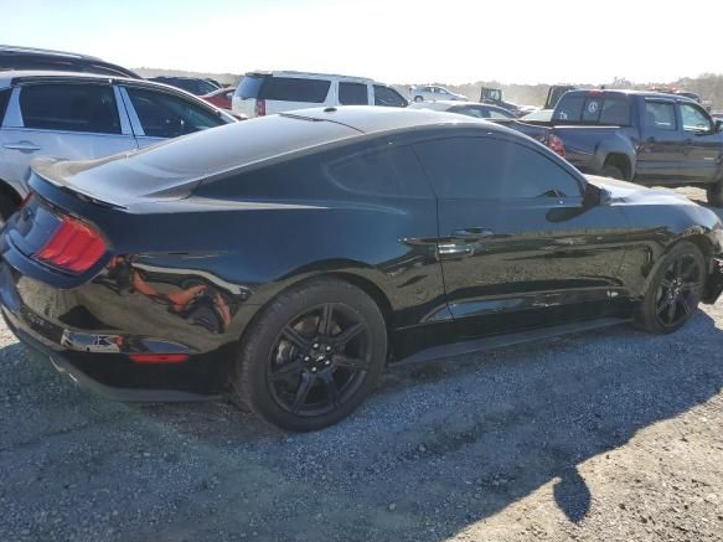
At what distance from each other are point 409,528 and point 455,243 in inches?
59.8

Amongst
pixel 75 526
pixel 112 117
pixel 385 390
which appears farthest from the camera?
pixel 112 117

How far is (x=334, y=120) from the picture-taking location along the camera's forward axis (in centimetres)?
362

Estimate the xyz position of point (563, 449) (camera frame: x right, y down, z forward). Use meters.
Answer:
(1.04, 0.92, 3.13)

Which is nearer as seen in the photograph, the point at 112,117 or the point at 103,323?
the point at 103,323

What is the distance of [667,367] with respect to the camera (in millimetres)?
4149

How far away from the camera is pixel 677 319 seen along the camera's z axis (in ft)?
15.4

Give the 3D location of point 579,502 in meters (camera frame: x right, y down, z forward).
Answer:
(0.98, 1.04, 2.73)

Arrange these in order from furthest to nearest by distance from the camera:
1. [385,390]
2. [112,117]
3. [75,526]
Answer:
1. [112,117]
2. [385,390]
3. [75,526]

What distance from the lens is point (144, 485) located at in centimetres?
263

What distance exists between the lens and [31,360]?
3519 mm

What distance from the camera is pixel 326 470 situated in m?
2.83

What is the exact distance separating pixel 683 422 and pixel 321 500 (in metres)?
2.20

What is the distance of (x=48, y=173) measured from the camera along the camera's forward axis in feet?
10.4

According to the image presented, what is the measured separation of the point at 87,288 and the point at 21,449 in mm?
880

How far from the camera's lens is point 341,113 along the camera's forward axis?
3.81 meters

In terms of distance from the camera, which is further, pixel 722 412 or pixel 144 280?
pixel 722 412

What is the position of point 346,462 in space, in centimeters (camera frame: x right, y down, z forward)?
(-7, 91, 291)

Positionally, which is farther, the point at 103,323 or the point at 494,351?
the point at 494,351

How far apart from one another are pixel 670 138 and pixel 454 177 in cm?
755

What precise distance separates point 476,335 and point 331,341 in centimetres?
100

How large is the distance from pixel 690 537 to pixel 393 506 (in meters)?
1.27

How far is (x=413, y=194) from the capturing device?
3.29m
